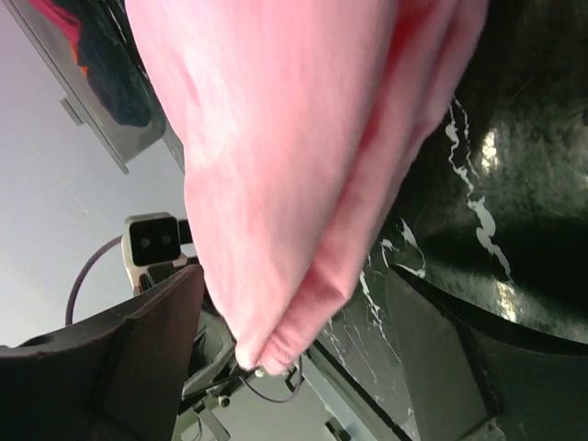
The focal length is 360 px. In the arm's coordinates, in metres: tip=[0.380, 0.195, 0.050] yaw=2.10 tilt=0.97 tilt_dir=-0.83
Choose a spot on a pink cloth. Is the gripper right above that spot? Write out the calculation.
Pink cloth: pixel (303, 105)
Where the gripper would land: (293, 271)
Offset right in the picture ≈ -0.012 m (as if seen from straight overhead; perspective puts the point's pixel right of the landing spot)
Offset up in the picture ≈ 0.073 m
Picture right, in the arm's axes = (cos(yaw), sin(yaw)) = (cos(2.10), sin(2.10)) = (-0.505, 0.863)
Picture up, in the arm's axes = (-sin(yaw), cos(yaw)) = (-0.863, -0.505)
Move = offset right * picture right + offset up * picture up = -0.012 * (-0.505, 0.863) + 0.073 * (-0.863, -0.505) = (-0.057, -0.047) m
Target = tip + move = (0.380, 0.195) + (-0.057, -0.047) = (0.323, 0.148) m
Distance to move = sqrt((-0.057)^2 + (-0.047)^2) = 0.074 m
Lined up (within 0.02 m)? 0.074 >= 0.02, so no
